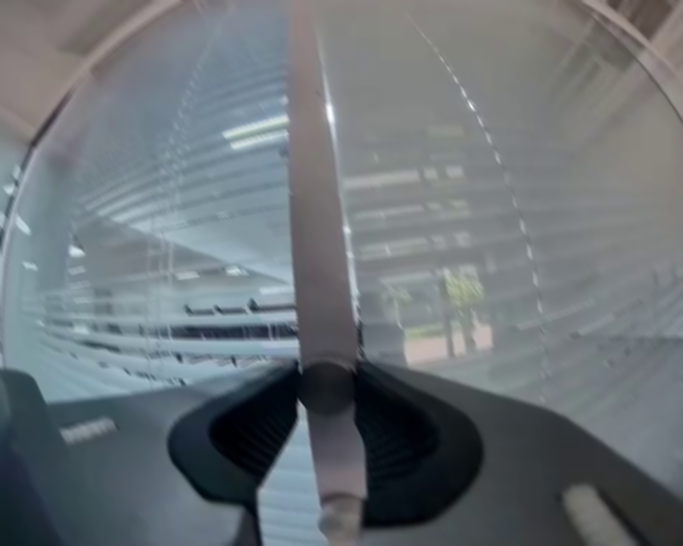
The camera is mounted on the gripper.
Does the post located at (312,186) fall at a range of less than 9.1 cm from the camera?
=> No.
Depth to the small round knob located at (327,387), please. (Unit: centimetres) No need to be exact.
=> 11
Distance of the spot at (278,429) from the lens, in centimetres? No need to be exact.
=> 9
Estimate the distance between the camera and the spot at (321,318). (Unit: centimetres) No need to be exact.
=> 12
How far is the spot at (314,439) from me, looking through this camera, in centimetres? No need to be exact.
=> 11
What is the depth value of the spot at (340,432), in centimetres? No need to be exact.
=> 11
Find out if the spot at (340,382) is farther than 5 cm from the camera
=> Yes.
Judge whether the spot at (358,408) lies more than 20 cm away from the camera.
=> No.
